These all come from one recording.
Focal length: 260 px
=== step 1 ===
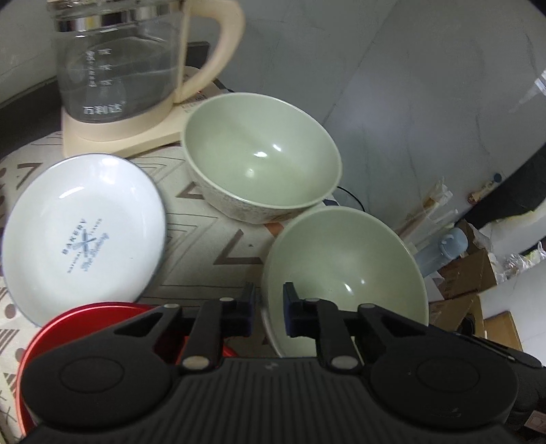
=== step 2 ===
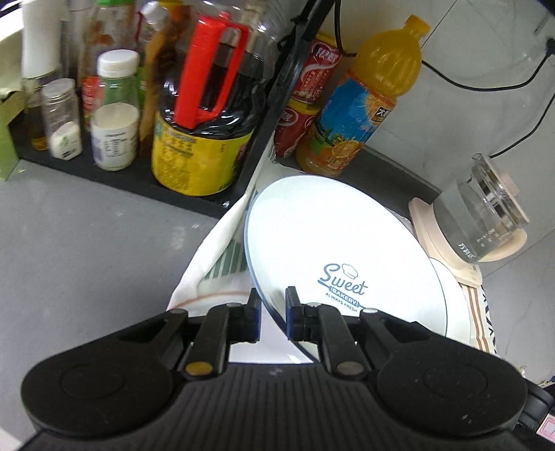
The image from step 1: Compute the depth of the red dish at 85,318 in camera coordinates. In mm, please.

Approximately 110 millimeters

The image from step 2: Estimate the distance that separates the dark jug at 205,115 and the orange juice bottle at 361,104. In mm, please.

Approximately 196 millimeters

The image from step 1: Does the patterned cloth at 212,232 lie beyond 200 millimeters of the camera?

Yes

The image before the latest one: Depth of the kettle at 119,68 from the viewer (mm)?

Approximately 161 millimeters

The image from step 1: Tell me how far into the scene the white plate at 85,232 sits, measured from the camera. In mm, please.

Approximately 195 millimeters

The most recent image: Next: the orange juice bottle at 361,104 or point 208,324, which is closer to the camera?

Point 208,324

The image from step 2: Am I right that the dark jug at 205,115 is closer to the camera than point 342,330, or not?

No

